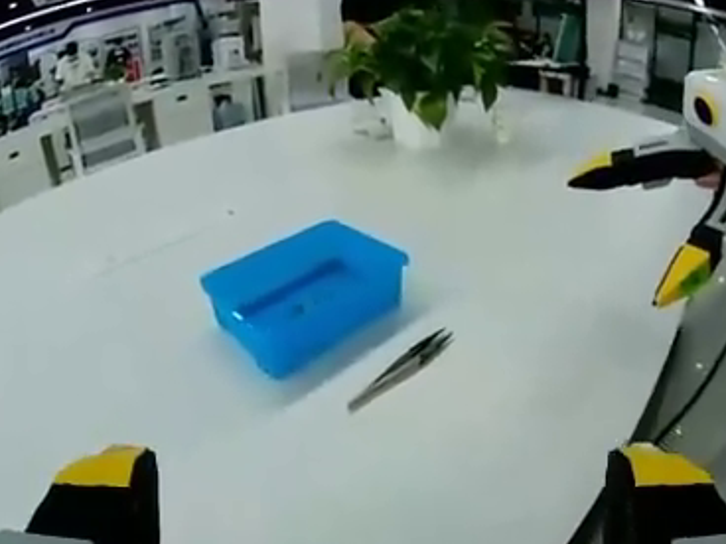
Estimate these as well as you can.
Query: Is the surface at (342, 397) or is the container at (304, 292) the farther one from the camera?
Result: The container at (304, 292)
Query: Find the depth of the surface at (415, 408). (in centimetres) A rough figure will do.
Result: About 30 cm
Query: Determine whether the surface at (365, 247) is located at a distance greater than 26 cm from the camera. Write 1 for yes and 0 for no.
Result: 1
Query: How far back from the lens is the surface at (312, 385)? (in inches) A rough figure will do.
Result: About 13 in
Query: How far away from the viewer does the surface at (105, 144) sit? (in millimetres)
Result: About 2165 mm
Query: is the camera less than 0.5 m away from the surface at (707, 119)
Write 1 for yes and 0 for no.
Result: 1
